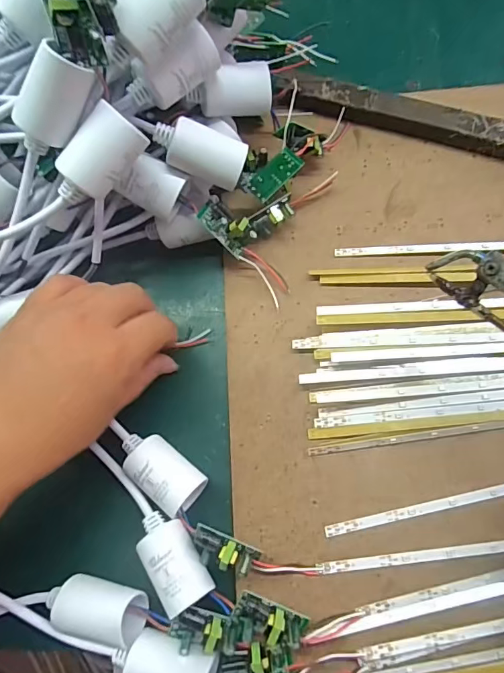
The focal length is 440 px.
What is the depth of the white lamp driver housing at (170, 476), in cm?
25.9
